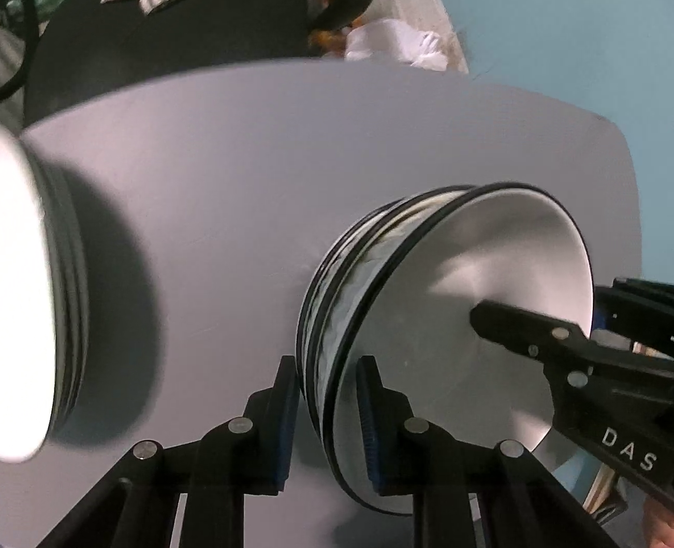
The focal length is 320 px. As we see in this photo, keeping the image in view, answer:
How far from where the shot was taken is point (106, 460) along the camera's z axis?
14.2 cm

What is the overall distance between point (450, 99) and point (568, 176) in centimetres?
13.1

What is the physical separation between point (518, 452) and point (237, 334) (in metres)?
0.139

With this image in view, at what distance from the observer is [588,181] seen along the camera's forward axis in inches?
8.61

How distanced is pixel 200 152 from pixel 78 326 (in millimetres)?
103

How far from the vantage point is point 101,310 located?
138 mm

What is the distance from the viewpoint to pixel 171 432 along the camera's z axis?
15.3cm

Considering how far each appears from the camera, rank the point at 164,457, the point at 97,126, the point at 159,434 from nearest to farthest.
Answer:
1. the point at 164,457
2. the point at 97,126
3. the point at 159,434

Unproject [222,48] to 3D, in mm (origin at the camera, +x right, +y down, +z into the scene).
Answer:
(-147, -299, 323)

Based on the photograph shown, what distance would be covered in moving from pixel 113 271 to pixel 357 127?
155 mm

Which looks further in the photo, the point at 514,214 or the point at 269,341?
the point at 269,341

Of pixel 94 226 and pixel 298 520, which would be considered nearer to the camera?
pixel 94 226

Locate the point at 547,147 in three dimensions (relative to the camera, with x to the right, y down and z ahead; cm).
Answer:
(17.1, -10.3, 20.2)

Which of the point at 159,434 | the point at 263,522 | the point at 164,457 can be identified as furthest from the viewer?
the point at 263,522

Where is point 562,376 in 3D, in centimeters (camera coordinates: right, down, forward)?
(6.8, 3.0, 7.4)

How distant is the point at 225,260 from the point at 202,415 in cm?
9.0

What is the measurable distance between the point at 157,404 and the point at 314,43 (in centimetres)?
67.3

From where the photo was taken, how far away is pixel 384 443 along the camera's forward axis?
0.071m

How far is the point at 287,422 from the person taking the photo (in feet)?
0.273

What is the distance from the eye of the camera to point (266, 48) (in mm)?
337

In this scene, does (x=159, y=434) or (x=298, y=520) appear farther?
(x=298, y=520)

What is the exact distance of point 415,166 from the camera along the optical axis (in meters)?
0.175

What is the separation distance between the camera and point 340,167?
0.539 feet
